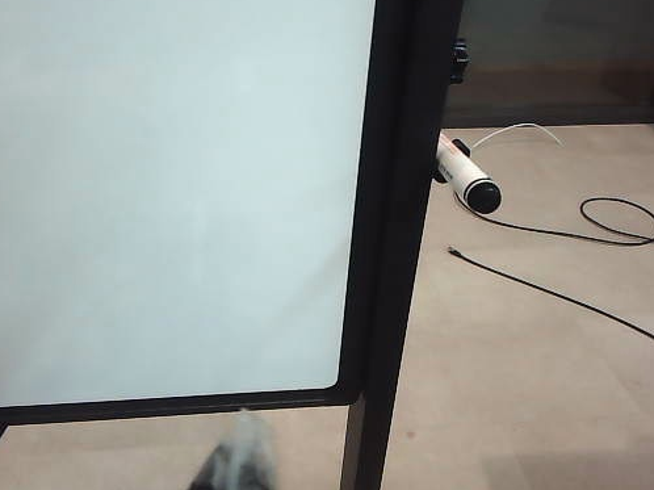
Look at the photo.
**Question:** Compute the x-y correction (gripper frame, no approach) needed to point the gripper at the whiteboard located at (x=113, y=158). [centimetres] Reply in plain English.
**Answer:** To center the whiteboard located at (x=113, y=158) on the tool axis, the gripper moves 8.3 cm to the left and 4.8 cm down.

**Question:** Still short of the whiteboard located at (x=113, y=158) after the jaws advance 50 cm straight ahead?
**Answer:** No

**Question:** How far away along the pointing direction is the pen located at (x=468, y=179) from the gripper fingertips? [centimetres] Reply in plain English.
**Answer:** Along the gripper's pointing direction, the pen located at (x=468, y=179) lies ahead of the fingertips by 18.4 cm.

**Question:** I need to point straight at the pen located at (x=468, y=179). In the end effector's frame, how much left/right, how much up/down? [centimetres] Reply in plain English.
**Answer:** Aligning the claw with the pen located at (x=468, y=179) in the end effector's frame takes 8.7 cm to the right and 4.6 cm down.

